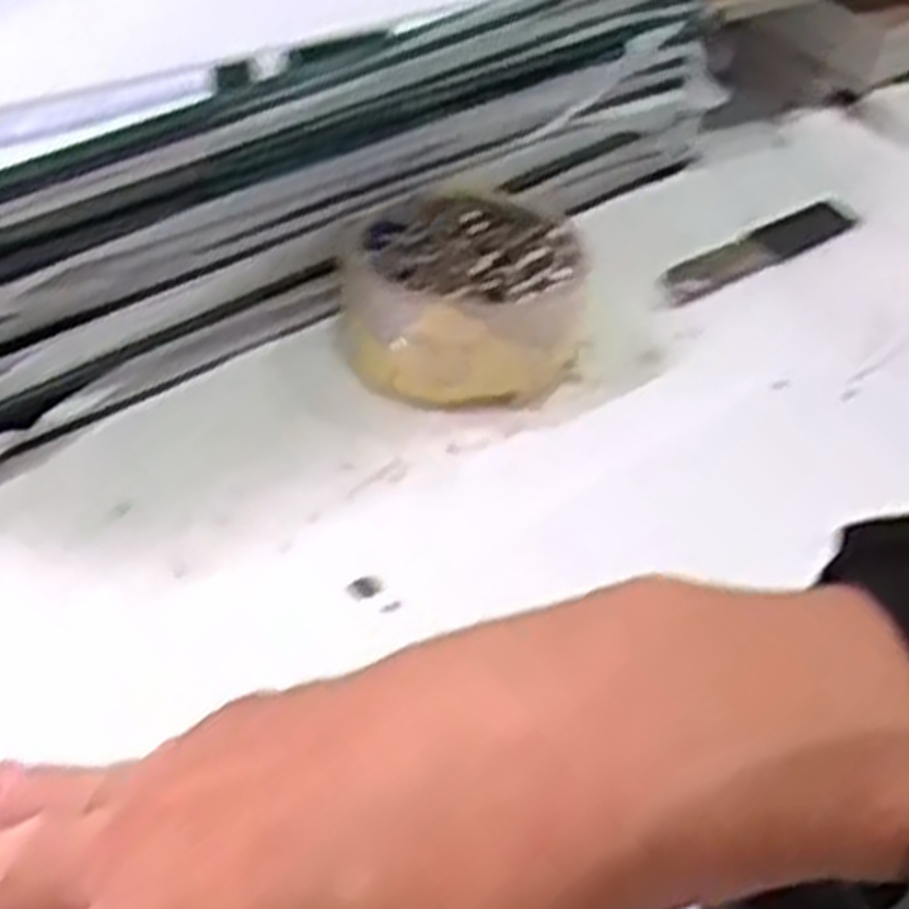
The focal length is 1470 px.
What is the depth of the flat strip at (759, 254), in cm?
57.7
